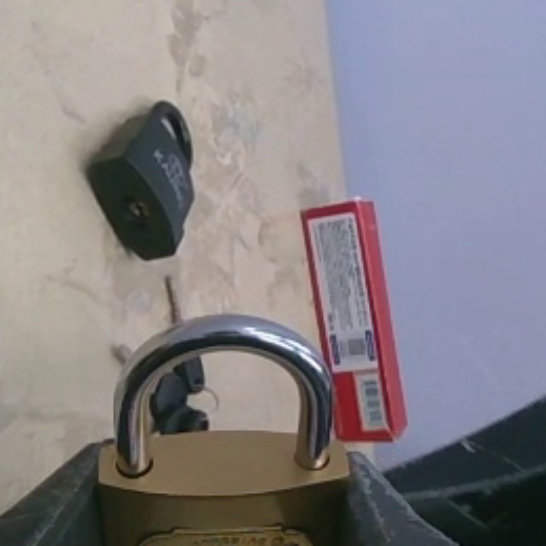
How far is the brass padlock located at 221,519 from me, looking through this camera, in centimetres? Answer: 11.8 centimetres
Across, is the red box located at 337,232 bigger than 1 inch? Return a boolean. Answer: true
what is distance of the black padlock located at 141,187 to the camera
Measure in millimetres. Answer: 372 millimetres
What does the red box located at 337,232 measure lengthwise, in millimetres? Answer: 186 millimetres
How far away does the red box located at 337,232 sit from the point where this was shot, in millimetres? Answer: 626 millimetres
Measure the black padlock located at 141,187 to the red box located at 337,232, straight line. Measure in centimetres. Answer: 27.6 centimetres
